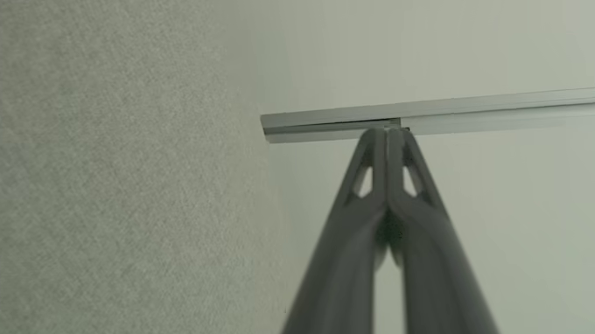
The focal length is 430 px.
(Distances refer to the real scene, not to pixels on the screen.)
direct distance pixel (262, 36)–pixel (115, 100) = 20in
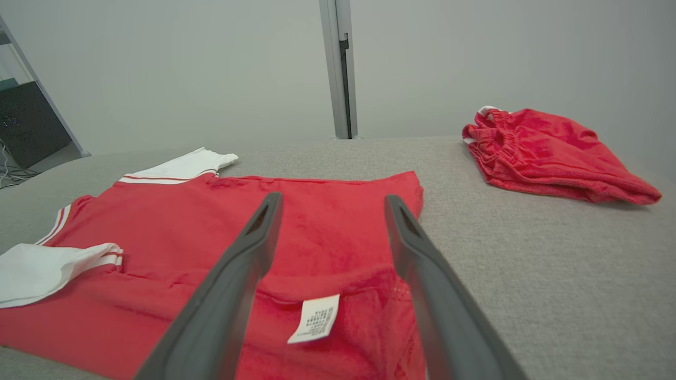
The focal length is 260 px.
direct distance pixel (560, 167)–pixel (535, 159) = 1in
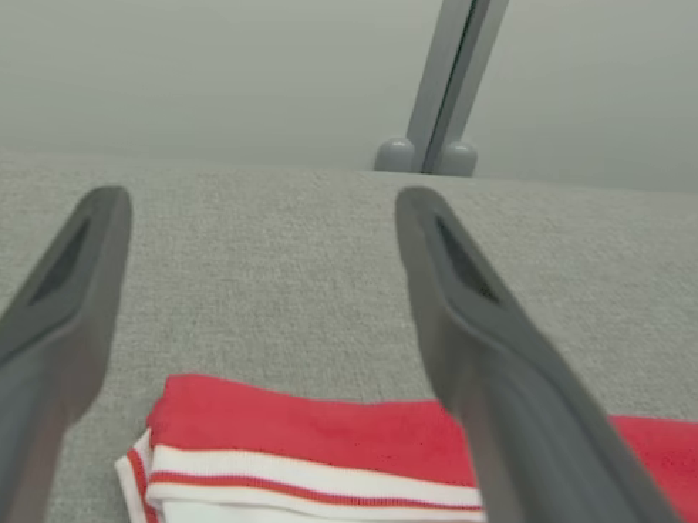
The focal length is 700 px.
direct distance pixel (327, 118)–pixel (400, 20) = 5in
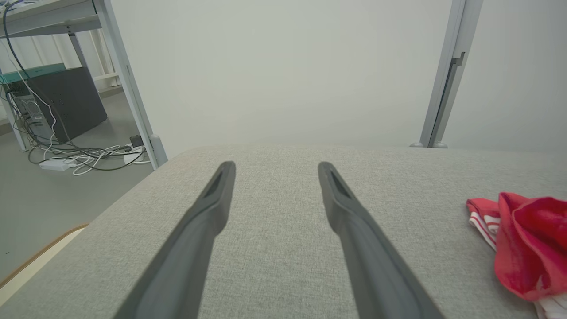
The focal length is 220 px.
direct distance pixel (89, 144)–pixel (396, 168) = 76in
